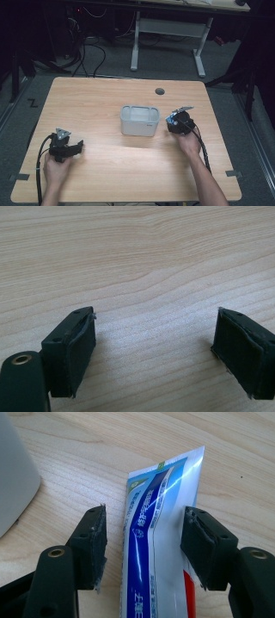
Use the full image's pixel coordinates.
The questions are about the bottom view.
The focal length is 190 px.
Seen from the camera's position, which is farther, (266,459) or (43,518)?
(266,459)

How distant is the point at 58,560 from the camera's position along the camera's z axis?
6.4 centimetres

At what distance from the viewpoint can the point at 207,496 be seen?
0.492 feet

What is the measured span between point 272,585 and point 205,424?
162 mm

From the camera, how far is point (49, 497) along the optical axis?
0.13 metres

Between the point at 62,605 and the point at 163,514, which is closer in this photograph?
the point at 62,605

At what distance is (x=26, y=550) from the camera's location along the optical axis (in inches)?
4.58

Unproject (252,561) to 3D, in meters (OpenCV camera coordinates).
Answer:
(0.039, 0.016, 0.065)

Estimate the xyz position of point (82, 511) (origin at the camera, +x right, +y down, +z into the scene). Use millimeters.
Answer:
(-39, -2, 130)

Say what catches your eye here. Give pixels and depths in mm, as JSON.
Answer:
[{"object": "wooden table", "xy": [257, 467], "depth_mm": 167}]

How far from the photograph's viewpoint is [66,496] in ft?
0.43

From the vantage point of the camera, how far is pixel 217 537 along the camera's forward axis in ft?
0.23

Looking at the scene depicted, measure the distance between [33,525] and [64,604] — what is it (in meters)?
0.09

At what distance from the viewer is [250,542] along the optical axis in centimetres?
14.2

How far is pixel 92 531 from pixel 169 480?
0.177ft

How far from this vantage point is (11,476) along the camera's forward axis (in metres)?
0.10

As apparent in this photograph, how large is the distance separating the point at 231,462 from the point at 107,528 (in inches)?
4.76
